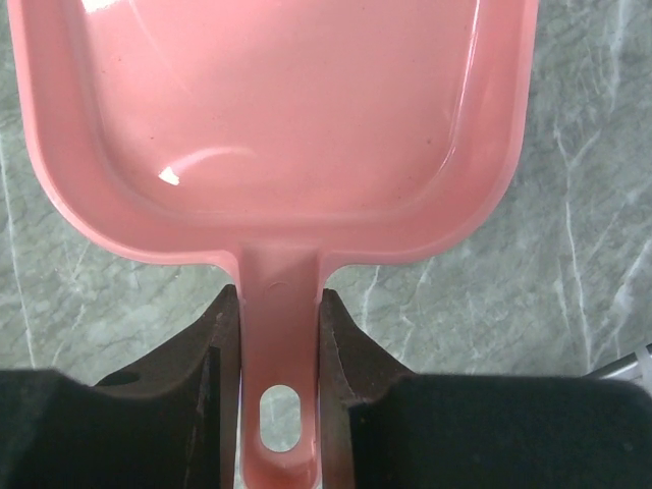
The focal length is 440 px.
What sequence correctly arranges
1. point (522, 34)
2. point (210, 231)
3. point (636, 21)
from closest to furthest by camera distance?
point (522, 34), point (210, 231), point (636, 21)

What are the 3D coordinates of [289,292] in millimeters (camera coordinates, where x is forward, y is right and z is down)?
(137, -11, 15)

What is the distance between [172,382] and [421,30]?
13.4cm

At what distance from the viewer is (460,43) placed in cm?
15.0

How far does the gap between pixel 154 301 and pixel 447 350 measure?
0.632 feet

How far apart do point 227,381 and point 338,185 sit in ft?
0.29

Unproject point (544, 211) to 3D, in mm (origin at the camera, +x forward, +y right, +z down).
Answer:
(288, 138, -21)

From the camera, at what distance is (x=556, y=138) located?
0.28m

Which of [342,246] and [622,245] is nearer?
[342,246]

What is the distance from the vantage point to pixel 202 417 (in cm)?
7.2

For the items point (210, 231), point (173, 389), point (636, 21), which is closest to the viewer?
point (173, 389)

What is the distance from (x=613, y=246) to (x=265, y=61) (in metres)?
0.26

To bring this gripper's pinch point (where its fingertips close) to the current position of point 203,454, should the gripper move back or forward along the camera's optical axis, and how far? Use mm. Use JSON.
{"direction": "back", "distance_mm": 75}

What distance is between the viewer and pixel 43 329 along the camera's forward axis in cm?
27.3

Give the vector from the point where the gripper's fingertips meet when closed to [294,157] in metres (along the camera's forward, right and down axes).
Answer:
(0.010, 0.003, -0.049)

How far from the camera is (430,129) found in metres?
0.16

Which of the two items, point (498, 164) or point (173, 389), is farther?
point (498, 164)

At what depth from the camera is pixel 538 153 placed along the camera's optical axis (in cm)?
28.3

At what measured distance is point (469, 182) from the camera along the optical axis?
0.15 metres

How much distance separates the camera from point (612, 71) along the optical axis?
0.28m

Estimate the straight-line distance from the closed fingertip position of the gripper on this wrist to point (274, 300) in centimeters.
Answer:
1.2

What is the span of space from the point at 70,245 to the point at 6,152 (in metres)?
0.07

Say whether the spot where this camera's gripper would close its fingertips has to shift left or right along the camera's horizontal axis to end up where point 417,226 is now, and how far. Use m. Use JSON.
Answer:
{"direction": "right", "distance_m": 0.045}

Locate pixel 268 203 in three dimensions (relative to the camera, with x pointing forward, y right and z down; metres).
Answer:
(0.162, -0.021, -0.015)

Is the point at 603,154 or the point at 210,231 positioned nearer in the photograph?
the point at 210,231

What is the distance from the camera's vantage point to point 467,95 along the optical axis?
15.4cm
